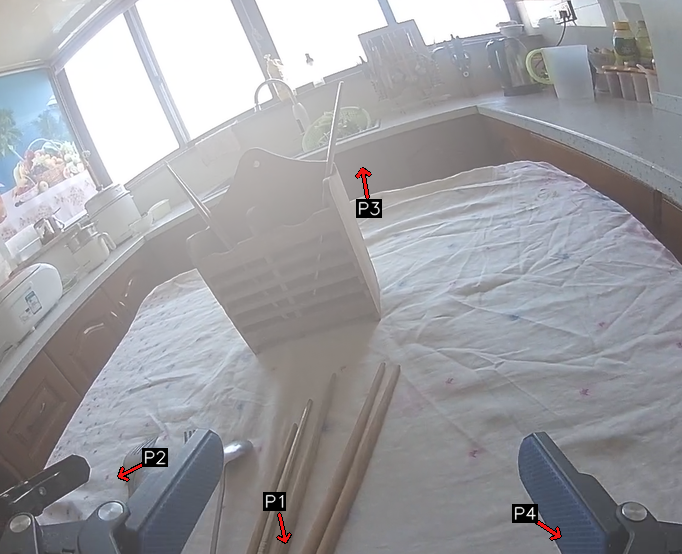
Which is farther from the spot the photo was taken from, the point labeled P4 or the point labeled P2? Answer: The point labeled P2 is further.
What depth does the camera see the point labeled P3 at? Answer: About 126.1 cm.
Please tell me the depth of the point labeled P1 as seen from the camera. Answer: Estimated at 17.8 cm.
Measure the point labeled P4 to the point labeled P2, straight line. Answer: They're about 37.6 cm apart.
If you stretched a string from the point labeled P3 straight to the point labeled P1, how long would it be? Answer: 121.2 cm
